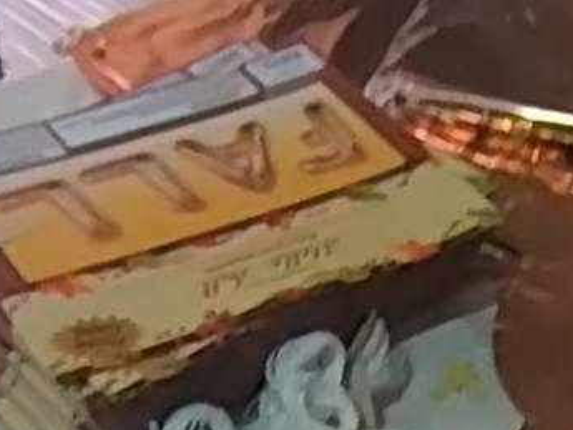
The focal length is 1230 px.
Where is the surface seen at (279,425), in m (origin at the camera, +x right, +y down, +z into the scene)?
(-0.003, 0.076, 0.449)

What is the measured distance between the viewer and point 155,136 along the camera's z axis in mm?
557

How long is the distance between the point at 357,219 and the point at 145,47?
0.239 metres

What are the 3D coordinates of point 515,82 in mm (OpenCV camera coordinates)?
(124, -73, 669)

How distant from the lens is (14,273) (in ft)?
1.568

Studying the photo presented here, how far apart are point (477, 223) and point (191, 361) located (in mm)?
136

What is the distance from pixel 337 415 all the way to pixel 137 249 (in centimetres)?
10.2

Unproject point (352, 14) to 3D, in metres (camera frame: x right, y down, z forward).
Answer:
(0.040, -0.116, 0.733)

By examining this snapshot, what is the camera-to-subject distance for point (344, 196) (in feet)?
1.721

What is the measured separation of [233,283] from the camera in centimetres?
47.7

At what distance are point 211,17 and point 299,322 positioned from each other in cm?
29.5

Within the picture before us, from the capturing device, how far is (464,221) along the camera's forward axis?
50.5 centimetres

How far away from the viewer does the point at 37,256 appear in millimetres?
488

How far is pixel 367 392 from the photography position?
0.474m

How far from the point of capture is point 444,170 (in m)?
0.535

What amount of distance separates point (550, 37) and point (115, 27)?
0.797ft

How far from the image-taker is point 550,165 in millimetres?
615
